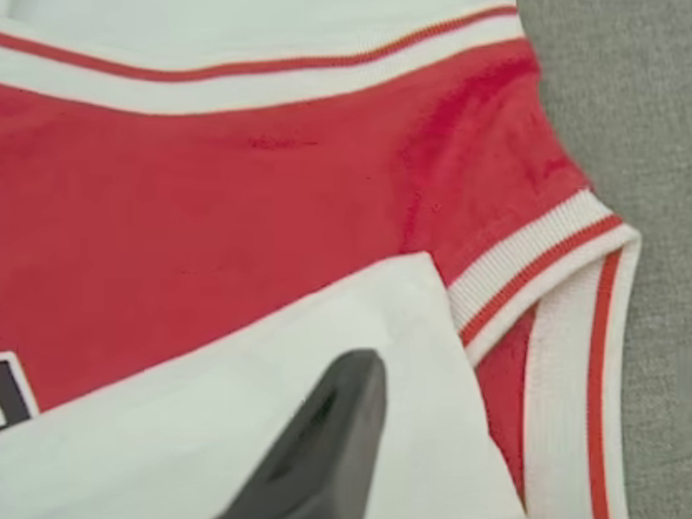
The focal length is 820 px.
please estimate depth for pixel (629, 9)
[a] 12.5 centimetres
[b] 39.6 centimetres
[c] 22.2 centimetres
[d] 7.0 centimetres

[c]

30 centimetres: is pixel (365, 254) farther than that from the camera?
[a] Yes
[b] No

[b]

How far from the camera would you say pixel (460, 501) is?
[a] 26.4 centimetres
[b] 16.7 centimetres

[b]

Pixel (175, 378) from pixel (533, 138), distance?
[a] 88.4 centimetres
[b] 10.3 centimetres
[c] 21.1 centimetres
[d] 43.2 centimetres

[b]

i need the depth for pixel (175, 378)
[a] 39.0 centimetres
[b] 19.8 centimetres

[b]

